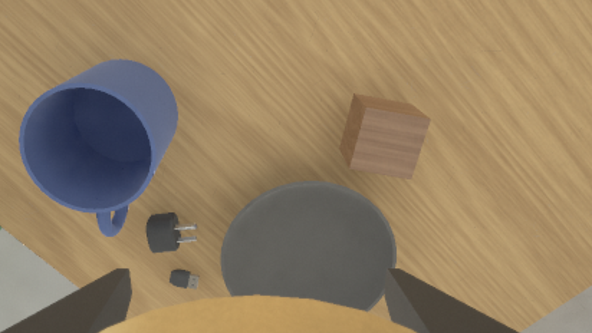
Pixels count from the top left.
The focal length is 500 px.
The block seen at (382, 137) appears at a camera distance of 0.376 metres.
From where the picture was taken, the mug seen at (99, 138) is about 0.403 metres away.
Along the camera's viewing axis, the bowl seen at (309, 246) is 0.454 metres out.
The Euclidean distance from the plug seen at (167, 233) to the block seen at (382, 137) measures 0.190 metres.
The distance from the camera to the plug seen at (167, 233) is 0.409 metres.
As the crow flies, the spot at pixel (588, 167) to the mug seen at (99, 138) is 0.412 metres.
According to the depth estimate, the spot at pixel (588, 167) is 0.451 metres from the camera.
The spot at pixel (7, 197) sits 0.419 metres from the camera.
